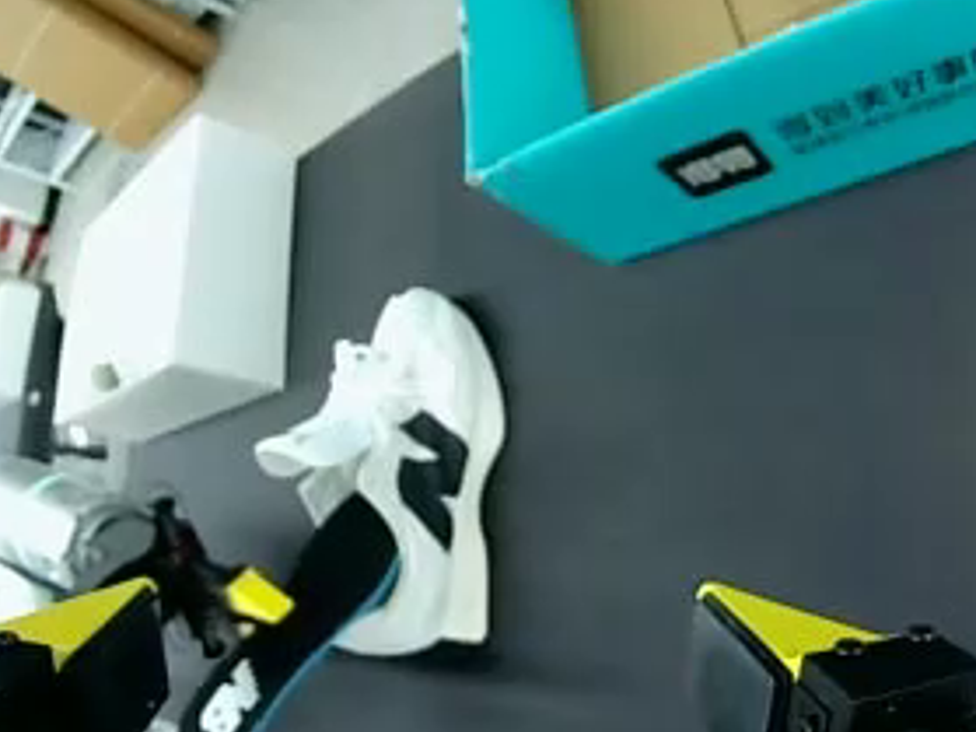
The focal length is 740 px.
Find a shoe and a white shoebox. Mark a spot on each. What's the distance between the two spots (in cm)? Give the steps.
Shoe: pixel (407, 436), depth ≈ 53.7 cm
White shoebox: pixel (173, 334), depth ≈ 70.3 cm
Gap in the image plane ≈ 24.9 cm
Depth gap = 70.3 − 53.7 = 16.6 cm
Straight-line distance = √(gap in the image plane² + depth gap²) = √(24.9² + 16.6²) = 29.9 cm
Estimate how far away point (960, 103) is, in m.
0.316
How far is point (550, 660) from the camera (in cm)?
47.7
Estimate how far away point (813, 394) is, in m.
0.399
